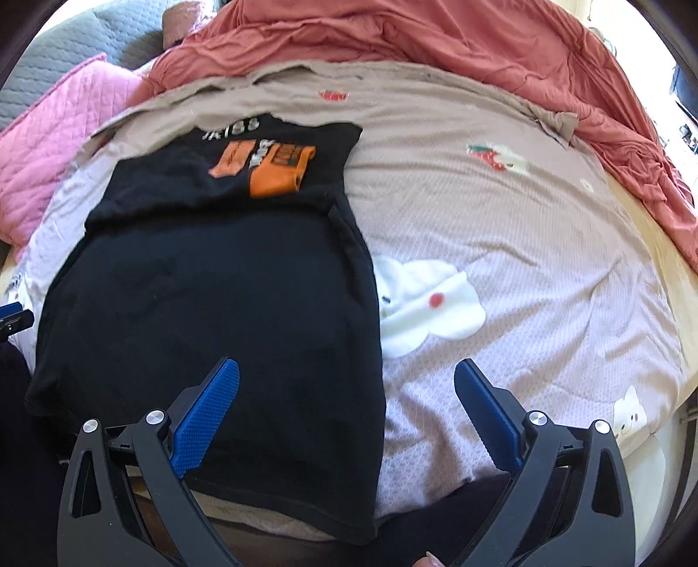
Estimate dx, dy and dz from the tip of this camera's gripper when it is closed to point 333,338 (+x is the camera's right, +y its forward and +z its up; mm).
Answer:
(-10, 45, 2)

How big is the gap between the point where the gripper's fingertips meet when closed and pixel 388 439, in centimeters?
6.7

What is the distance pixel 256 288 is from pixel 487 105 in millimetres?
567

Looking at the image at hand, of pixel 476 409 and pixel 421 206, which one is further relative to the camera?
pixel 421 206

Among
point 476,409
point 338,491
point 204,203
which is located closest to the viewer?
point 476,409

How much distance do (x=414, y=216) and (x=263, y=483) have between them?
0.26 meters

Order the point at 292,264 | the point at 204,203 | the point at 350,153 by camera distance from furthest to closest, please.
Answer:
the point at 350,153 > the point at 204,203 > the point at 292,264

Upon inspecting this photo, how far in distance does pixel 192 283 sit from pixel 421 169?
273 millimetres

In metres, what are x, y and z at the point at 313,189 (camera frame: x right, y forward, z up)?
(-0.033, 0.253, 0.096)

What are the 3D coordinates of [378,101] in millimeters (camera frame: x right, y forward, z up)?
(53, 379, 319)

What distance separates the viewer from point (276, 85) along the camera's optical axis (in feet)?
1.39

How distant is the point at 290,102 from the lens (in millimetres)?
373

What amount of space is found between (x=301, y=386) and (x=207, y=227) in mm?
178

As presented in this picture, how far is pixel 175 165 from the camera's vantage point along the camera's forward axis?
271mm

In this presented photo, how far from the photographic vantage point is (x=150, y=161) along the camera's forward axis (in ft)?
0.93

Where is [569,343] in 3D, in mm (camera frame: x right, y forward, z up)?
(194, 170, -50)

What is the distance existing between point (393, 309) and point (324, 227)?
3.78 inches

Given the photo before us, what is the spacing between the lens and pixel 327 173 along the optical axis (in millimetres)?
267

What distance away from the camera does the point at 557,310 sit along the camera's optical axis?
0.19 m

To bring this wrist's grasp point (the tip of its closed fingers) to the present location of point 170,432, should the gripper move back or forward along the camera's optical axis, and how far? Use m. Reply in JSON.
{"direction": "back", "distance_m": 0.071}

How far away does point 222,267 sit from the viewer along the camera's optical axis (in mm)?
209

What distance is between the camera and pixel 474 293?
19.7 centimetres

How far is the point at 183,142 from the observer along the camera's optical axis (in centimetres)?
32.3

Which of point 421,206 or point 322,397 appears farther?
point 421,206

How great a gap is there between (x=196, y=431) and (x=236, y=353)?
10.4 cm

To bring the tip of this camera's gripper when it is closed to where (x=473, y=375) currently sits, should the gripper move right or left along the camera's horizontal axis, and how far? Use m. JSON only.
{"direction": "right", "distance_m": 0.048}

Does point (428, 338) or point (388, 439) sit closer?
point (388, 439)
